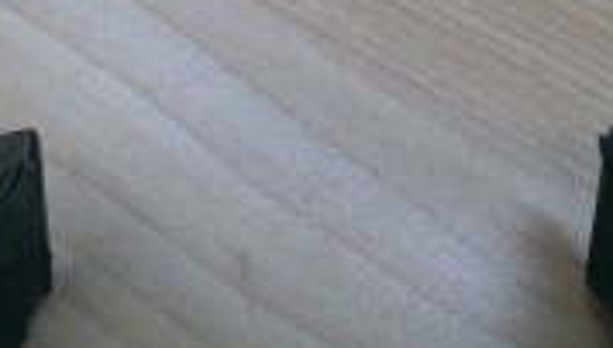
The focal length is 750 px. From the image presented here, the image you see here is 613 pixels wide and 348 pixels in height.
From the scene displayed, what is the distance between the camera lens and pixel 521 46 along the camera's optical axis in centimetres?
12.5

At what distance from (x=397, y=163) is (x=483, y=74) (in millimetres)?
22

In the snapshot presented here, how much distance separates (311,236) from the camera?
0.108 m

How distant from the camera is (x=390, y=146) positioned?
11.5 cm

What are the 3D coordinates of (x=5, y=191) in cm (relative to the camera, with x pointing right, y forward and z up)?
(-3.1, 7.5, -0.2)

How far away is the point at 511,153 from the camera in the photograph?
0.380 ft

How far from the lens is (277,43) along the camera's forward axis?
4.80 inches

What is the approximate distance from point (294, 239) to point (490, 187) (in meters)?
0.030

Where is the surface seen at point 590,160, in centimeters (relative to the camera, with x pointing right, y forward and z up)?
(4.3, 11.6, 0.2)

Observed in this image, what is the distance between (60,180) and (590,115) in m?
0.082

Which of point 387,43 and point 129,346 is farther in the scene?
point 387,43

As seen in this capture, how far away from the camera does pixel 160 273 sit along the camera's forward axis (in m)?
0.104

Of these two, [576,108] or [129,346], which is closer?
[129,346]

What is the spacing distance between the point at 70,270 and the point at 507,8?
0.082 meters

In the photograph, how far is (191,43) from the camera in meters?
0.121

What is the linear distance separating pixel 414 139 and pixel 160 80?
0.134 feet

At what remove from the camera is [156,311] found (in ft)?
0.334

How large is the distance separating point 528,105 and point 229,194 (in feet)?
0.161

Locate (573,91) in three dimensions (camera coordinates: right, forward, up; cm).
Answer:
(4.2, 12.1, 1.3)

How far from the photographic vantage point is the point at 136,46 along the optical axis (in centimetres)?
12.0
